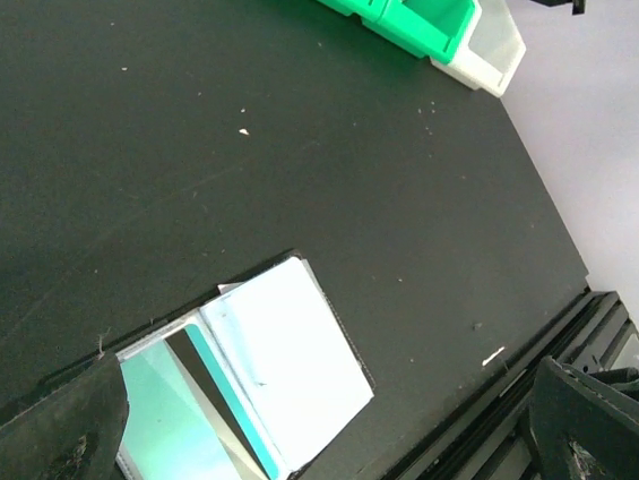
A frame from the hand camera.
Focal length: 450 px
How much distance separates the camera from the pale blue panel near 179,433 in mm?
194 mm from the camera.
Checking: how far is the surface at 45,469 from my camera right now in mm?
Its depth is about 73 mm.
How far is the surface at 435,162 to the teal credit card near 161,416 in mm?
Just about 353 mm.
